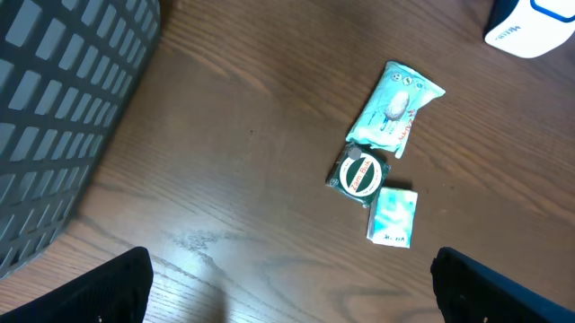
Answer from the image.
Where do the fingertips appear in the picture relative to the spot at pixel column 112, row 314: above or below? In the picture, the fingertips are above the spot at pixel column 112, row 314.
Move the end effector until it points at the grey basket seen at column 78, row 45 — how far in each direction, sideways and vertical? The gripper is lined up with the grey basket once it moves 15.6 cm left and 5.6 cm up.
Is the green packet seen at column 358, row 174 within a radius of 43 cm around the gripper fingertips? Yes.
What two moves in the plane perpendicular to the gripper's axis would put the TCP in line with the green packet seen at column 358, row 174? To center the green packet seen at column 358, row 174 on the tool axis, the gripper moves 8.8 cm right and 10.8 cm down.
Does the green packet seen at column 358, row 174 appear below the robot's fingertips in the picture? No.
